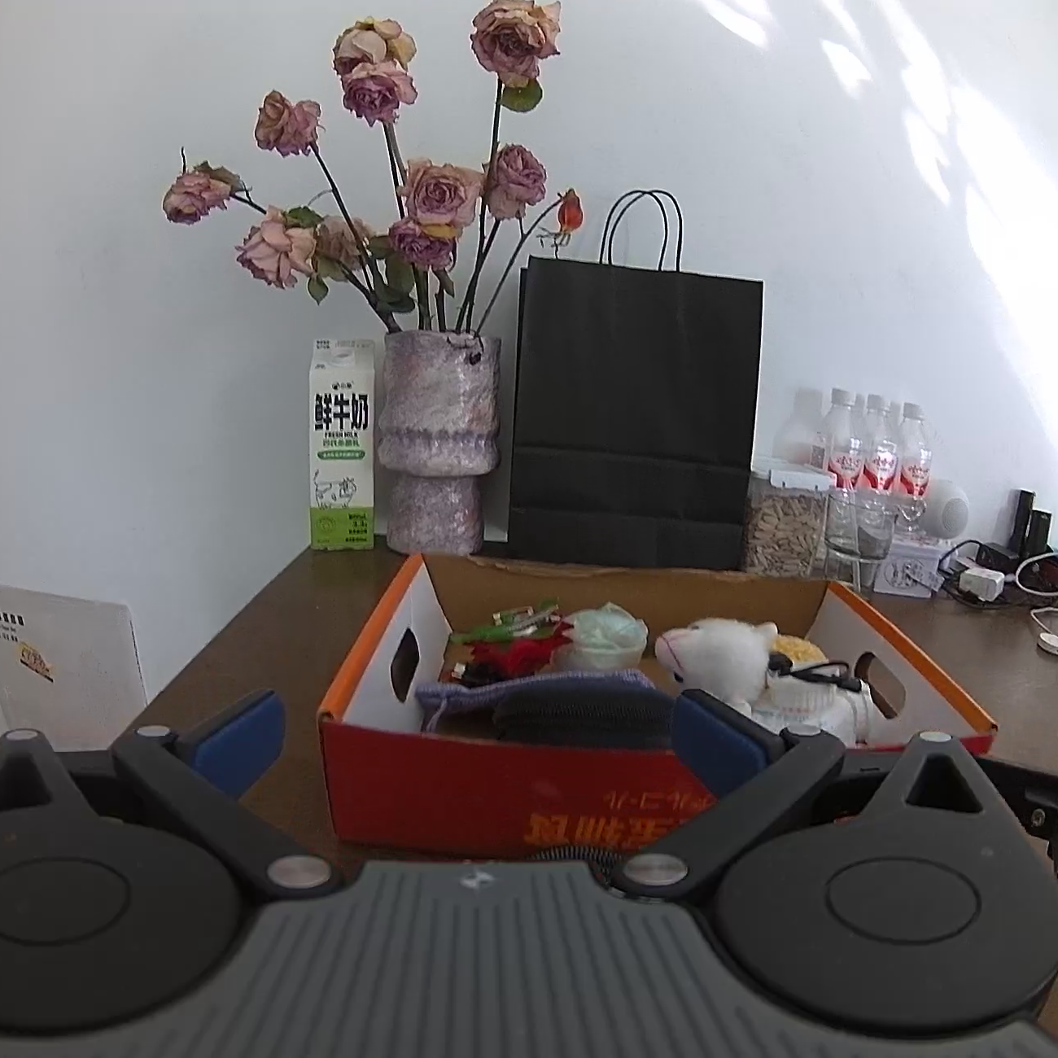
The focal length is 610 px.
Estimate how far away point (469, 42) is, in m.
0.577
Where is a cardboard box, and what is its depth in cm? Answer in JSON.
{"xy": [342, 380], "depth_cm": 62.6}
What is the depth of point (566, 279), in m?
0.579
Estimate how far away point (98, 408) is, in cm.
74.4
